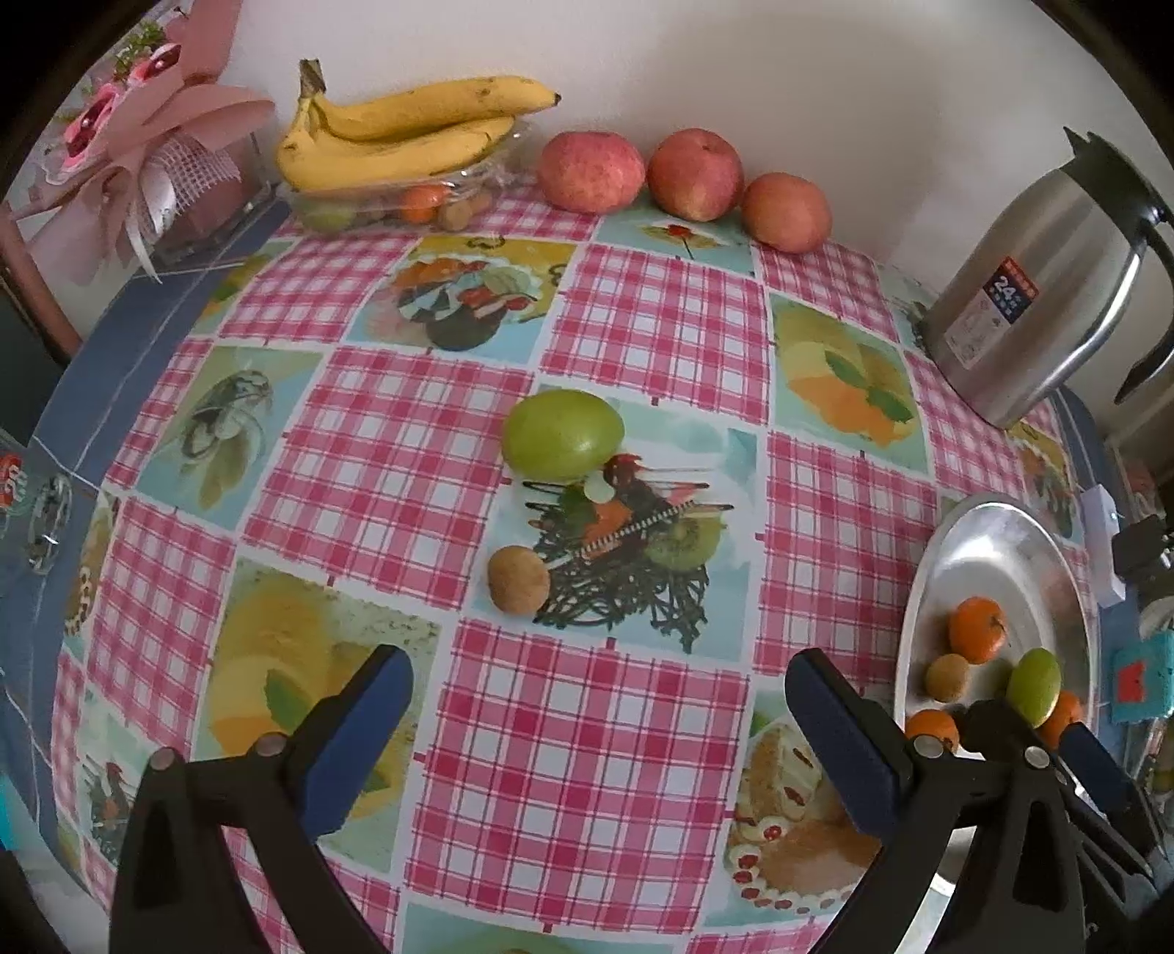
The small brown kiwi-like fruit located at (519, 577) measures 2.3 cm across.
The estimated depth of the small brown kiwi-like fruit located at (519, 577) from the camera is 16.2 cm.
